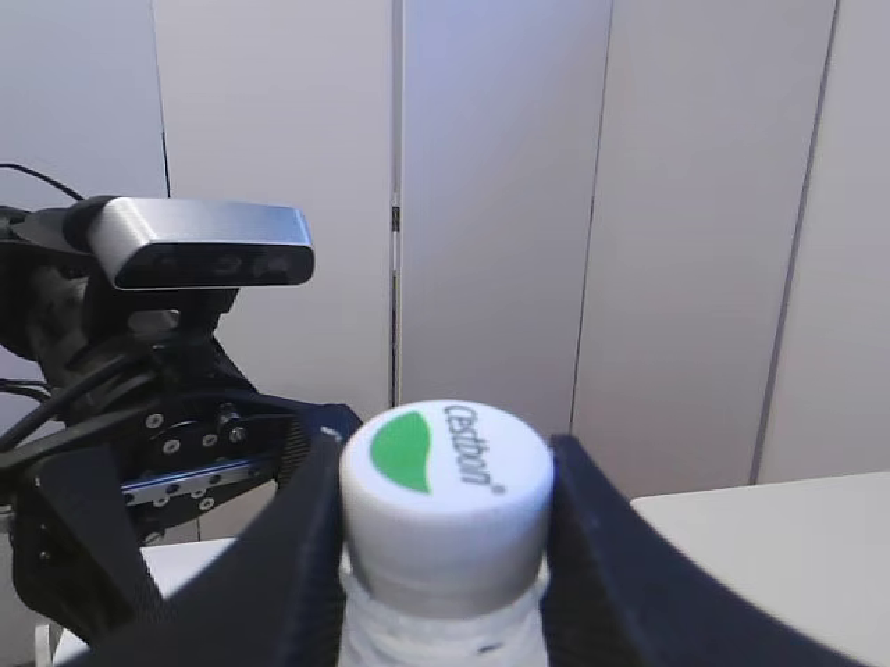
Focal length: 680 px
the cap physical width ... 1 inch
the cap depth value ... 4 inches
